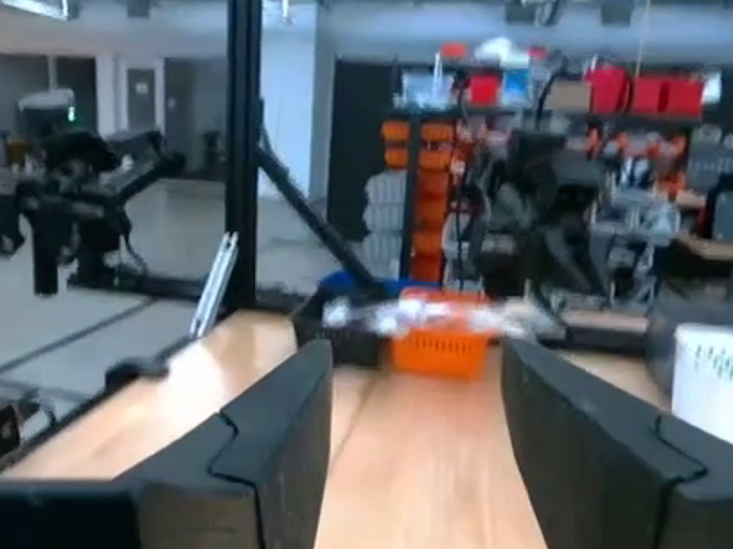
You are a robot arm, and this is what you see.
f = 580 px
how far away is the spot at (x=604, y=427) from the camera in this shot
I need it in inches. The spot at (x=604, y=427) sits about 2.8 in away.
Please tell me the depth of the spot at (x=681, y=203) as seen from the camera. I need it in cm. 219.1 cm from the camera.
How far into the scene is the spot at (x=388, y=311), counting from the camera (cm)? It's roughly 61.4 cm from the lens.
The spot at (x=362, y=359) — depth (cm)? The depth is 64.1 cm.
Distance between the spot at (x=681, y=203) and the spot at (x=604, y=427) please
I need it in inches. That's roughly 95.9 in.
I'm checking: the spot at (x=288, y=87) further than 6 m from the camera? Nope.
